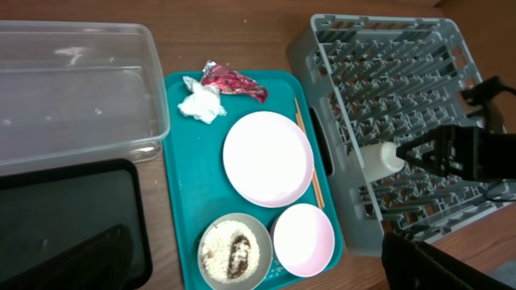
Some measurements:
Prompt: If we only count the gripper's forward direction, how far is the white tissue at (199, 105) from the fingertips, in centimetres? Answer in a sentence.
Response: Depth-wise, along the approach, the white tissue at (199, 105) lies in front of the fingers by 38.1 centimetres.

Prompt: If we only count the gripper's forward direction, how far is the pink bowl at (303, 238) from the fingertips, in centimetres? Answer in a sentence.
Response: Depth-wise, along the approach, the pink bowl at (303, 238) lies in front of the fingers by 28.6 centimetres.

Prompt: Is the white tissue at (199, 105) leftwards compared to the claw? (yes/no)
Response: yes

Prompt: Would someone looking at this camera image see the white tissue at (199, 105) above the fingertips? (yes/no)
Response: Yes.

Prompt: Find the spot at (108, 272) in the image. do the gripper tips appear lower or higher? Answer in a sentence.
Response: The gripper tips are higher in the image.

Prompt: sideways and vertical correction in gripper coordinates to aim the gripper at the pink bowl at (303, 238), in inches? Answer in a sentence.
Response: To center the pink bowl at (303, 238) on the tool axis, the gripper moves 3.2 inches to the right and 11.5 inches down.

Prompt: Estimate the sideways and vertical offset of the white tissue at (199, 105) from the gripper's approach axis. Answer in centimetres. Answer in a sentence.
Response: The in-plane displacement from the gripper axis to the white tissue at (199, 105) amounts to 10.6 centimetres to the left and 7.0 centimetres down.

